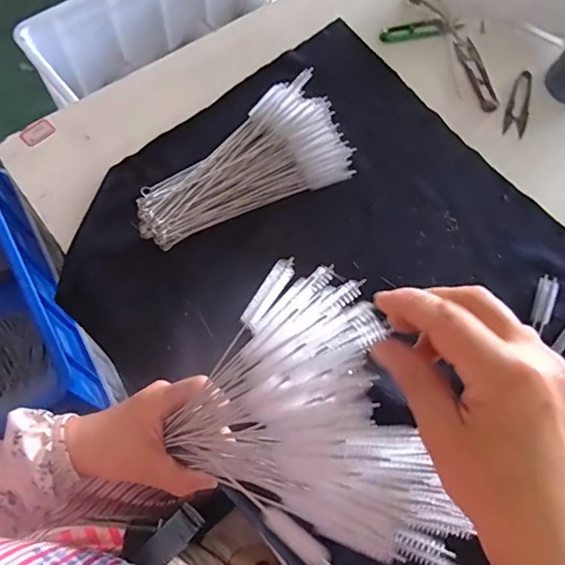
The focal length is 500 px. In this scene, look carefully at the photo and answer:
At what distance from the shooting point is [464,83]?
637 millimetres

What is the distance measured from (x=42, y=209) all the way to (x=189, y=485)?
354mm

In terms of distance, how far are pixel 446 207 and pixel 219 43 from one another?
347mm

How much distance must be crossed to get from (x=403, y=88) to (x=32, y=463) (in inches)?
22.14

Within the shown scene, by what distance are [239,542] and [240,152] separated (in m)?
0.394

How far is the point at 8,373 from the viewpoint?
31.33 inches

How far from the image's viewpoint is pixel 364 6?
661 mm

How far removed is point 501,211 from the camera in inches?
22.29

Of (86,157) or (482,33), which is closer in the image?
(86,157)

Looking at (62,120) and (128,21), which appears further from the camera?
(128,21)

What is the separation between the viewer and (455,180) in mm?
581

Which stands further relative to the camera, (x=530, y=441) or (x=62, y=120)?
(x=62, y=120)

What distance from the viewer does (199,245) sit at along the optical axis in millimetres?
519

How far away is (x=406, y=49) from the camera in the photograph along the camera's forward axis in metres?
0.651

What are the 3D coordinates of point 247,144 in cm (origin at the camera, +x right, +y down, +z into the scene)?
(-3.7, -14.7, 54.0)

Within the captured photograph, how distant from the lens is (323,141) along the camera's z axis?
1.759 ft

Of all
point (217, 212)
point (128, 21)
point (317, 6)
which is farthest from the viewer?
point (128, 21)

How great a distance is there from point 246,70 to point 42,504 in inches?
20.44

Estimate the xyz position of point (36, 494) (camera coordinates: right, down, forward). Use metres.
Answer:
(-0.178, 0.153, 0.352)

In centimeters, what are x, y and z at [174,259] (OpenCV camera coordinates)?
(-11.2, -2.3, 51.7)

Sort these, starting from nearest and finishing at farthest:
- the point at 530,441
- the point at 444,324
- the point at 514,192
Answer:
the point at 530,441
the point at 444,324
the point at 514,192

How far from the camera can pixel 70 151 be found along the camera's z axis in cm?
56.8

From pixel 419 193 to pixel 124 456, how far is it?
16.31 inches
